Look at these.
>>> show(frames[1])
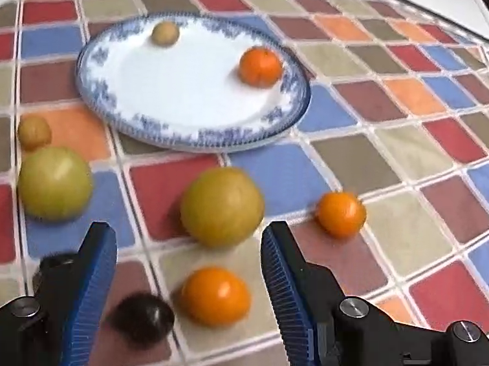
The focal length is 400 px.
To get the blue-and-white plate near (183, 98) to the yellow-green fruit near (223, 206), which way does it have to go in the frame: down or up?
down

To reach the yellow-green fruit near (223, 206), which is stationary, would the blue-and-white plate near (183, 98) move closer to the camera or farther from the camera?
closer

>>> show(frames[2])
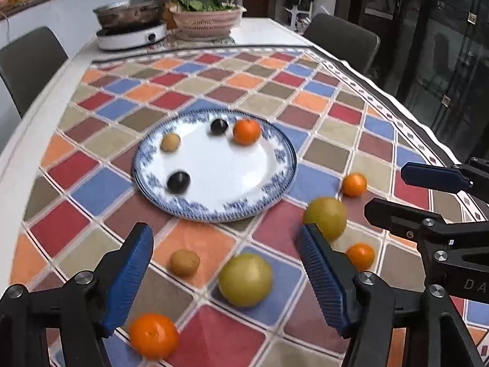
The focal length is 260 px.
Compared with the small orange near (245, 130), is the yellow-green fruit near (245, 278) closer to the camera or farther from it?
closer

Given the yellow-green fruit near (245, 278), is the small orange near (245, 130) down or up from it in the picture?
up

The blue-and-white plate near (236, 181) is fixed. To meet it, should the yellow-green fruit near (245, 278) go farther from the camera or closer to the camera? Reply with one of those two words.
farther

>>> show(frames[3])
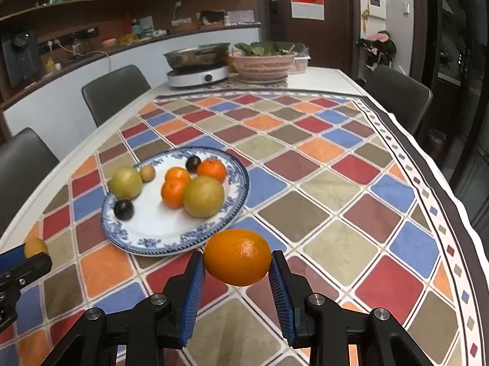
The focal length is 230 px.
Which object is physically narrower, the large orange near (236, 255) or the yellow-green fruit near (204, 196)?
the large orange

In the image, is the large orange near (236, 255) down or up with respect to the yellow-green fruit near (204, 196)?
down

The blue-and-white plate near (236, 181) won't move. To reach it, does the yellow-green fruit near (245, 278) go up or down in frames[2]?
up

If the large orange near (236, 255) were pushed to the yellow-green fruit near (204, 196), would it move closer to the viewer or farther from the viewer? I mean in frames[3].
farther

